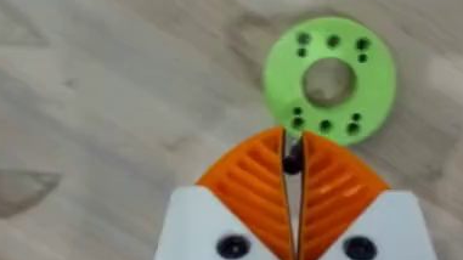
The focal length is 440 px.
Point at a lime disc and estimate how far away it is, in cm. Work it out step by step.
Pixel: (328, 78)
Endpoints: (264, 75), (393, 86)
Size in the image = √((393 − 264)² + (86 − 75)²) = 129 px
Physical size ≈ 8.9 cm
Distance from the camera = focal length × physical size / size in the image = 440 × 8.9 / 129 = 30.4 cm
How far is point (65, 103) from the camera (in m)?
0.336
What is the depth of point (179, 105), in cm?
33.0
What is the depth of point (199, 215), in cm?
12.9
